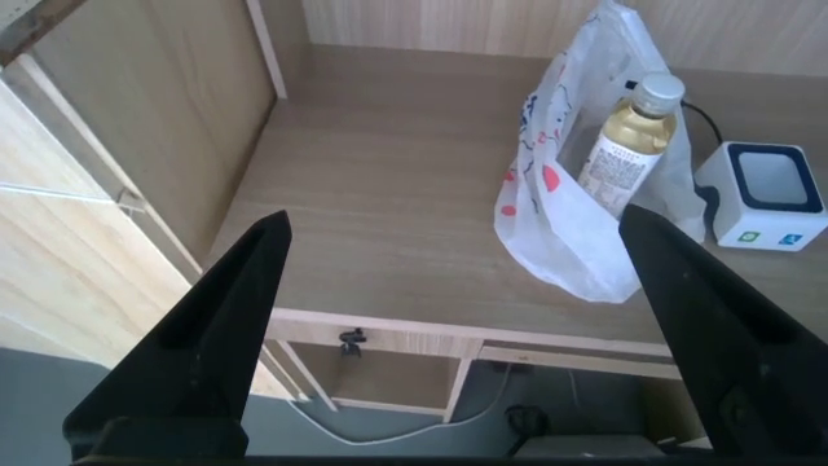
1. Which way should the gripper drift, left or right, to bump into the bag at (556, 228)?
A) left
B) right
B
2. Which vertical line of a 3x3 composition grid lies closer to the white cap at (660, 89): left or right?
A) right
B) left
A
